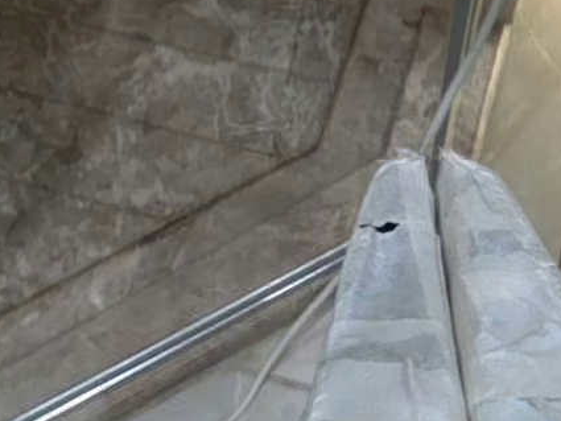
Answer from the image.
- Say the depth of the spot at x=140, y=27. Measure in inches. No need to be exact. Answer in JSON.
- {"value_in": 34}
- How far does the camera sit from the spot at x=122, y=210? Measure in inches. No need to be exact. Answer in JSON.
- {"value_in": 29}
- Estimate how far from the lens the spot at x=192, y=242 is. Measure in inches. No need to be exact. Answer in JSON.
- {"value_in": 30}
